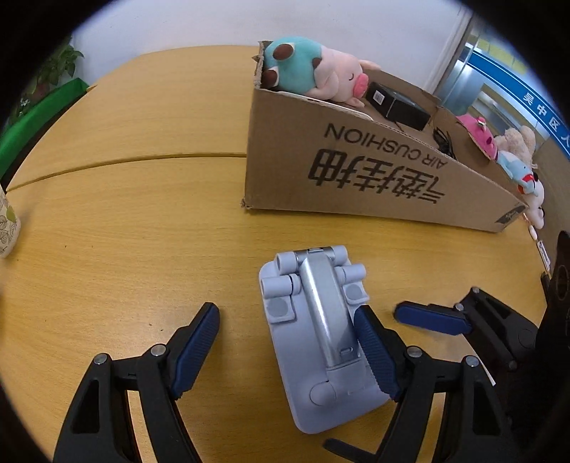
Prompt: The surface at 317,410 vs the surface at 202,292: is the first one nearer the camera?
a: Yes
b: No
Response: a

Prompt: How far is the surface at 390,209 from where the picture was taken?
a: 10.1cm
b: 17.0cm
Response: b

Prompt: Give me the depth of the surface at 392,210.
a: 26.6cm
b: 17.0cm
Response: b

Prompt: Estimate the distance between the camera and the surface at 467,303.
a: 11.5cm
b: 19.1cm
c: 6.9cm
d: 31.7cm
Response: a

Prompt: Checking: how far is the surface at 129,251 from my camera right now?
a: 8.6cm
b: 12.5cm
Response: b

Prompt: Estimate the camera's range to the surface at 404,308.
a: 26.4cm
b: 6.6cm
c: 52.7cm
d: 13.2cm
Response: d

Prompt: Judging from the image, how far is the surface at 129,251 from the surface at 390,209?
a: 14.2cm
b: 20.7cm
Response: b

